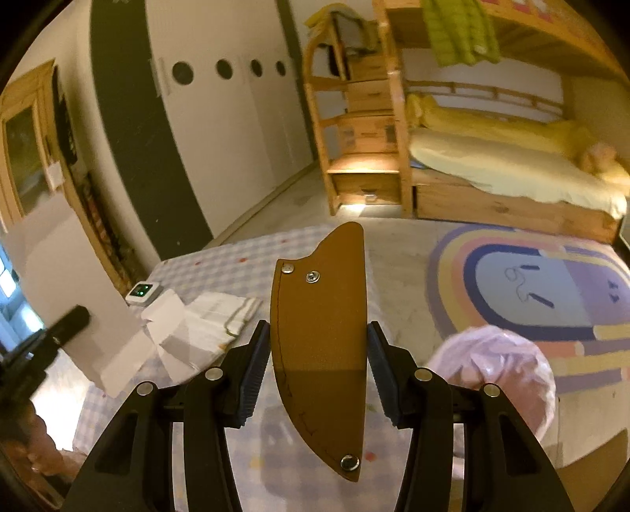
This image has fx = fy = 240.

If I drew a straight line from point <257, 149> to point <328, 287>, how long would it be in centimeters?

about 180.1 centimeters

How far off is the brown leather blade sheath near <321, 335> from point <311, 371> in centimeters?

about 1.8 centimeters

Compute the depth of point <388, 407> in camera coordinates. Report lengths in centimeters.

about 7.1 centimeters

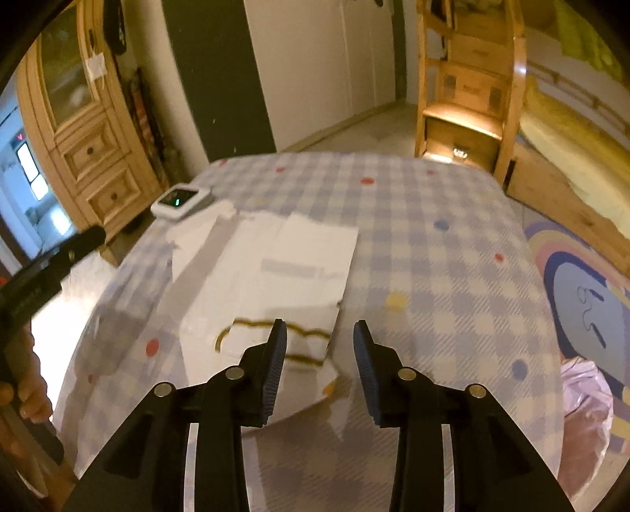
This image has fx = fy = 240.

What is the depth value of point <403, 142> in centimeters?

about 127.8 centimeters

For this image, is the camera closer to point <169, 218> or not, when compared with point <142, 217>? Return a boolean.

true

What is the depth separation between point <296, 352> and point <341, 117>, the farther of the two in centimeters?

about 129.1 centimeters

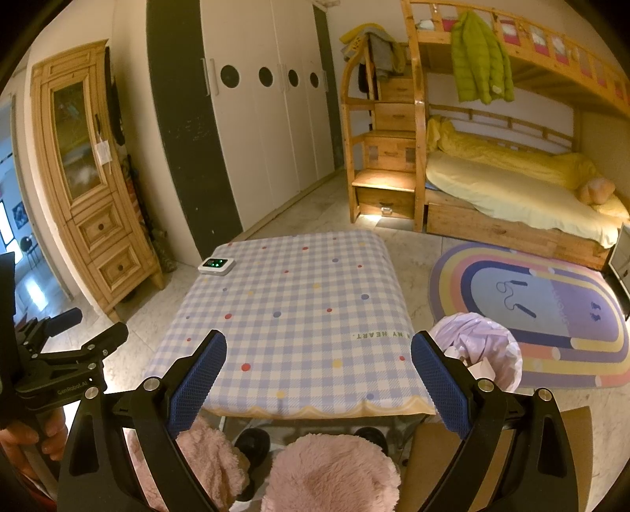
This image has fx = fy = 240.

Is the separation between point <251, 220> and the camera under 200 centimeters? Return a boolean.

true

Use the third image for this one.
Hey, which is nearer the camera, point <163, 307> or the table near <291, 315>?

the table near <291, 315>

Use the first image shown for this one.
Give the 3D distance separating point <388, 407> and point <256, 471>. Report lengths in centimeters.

about 16.8 centimeters

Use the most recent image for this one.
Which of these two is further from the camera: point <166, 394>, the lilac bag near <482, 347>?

the lilac bag near <482, 347>

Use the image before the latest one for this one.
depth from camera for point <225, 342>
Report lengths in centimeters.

about 14.2 centimeters

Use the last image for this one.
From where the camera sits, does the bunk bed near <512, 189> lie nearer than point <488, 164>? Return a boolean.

true

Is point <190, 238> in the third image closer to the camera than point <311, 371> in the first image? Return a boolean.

false

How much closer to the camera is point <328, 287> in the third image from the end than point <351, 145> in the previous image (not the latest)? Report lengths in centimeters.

116.5 centimeters

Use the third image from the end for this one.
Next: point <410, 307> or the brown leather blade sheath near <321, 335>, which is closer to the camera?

the brown leather blade sheath near <321, 335>

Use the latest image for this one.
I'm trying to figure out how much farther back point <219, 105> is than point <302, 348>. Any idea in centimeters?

about 74.2 centimeters

